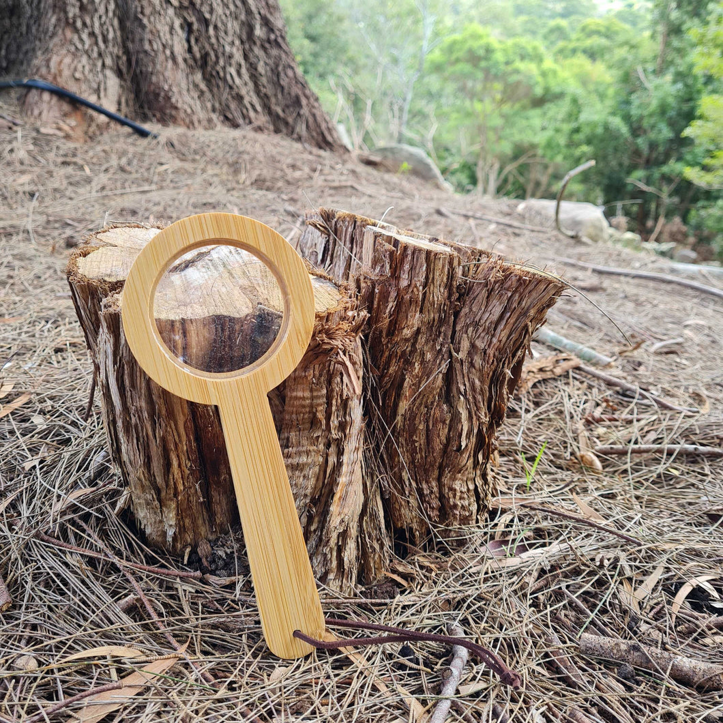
The longest side of the thin stick at [125, 563] is approximately seven centimetres.
The length of the bamboo magnifying glass at [241, 408] is about seventeen centimetres.
From the thin stick at [125, 563] to the brown leather cord loop at [408, 637] it is thirteen centimetres.
